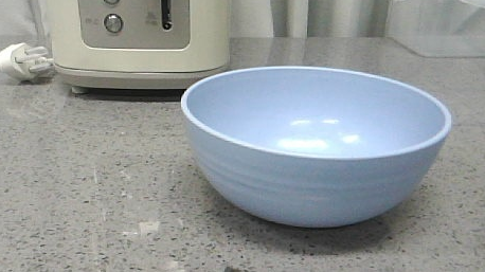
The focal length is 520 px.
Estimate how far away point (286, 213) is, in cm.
23.6
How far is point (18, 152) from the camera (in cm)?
34.3
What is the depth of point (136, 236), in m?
0.258
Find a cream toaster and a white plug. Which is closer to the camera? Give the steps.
Cream toaster: pixel (139, 21), depth ≈ 39.6 cm
White plug: pixel (24, 61), depth ≈ 46.0 cm
Compare the depths: 39.6 < 46.0
Answer: cream toaster
